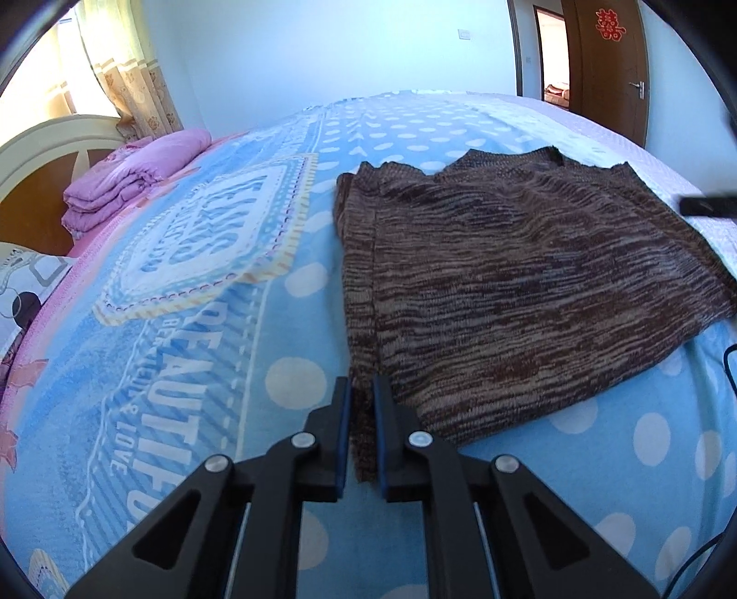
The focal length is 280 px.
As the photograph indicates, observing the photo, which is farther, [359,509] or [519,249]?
[519,249]

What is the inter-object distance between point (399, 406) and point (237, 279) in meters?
0.154

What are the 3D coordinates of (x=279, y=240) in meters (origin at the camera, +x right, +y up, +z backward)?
(-0.065, 0.059, -0.218)

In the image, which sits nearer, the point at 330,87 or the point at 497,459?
the point at 497,459

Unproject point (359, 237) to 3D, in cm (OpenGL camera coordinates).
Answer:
(0.0, 5.1, -18.4)

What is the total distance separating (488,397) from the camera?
106 mm

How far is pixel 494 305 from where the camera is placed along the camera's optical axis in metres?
0.137

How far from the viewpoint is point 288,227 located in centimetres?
23.0

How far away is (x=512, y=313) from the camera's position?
132 mm

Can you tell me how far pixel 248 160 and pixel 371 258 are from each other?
0.431 m

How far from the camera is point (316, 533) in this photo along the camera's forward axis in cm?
8.2

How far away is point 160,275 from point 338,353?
0.220m

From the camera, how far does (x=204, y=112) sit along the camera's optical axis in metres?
1.486

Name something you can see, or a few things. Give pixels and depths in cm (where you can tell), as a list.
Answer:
- blue polka-dot bedspread (194,350): 15.3 cm
- headboard (42,157)
- brown knit sweater (507,286): 14.1 cm
- patterned pillow (23,286)
- black cable (728,352)
- folded pink blanket (134,184): 55.3 cm

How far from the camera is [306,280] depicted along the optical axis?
0.582 feet

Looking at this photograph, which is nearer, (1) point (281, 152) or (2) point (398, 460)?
(2) point (398, 460)

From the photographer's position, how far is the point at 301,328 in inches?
5.95

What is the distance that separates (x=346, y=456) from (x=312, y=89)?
2195 millimetres
